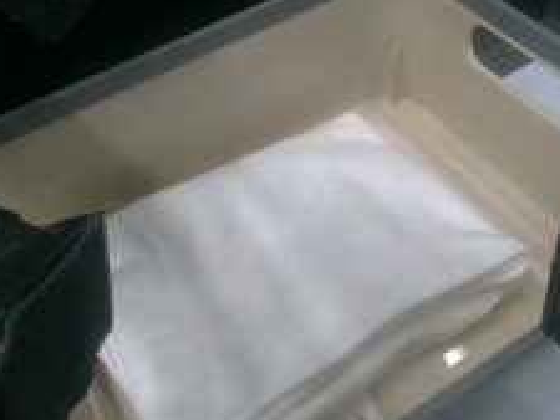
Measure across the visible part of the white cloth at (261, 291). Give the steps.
Actual size ≈ 16.8 cm
Endpoints: (124, 391), (426, 172)
Size in pixels = √((426 - 124)² + (391 - 172)²) = 373 px
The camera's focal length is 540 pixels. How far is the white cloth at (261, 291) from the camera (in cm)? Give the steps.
Depth = focal length · actual size / size in pixels = 540 · 16.8 / 373 = 24.3 cm
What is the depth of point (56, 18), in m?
0.181
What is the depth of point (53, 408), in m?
0.073
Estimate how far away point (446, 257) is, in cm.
22.2
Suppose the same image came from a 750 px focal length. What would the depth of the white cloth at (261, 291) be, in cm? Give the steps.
Depth = focal length · actual size / size in pixels = 750 · 16.8 / 373 = 33.8 cm
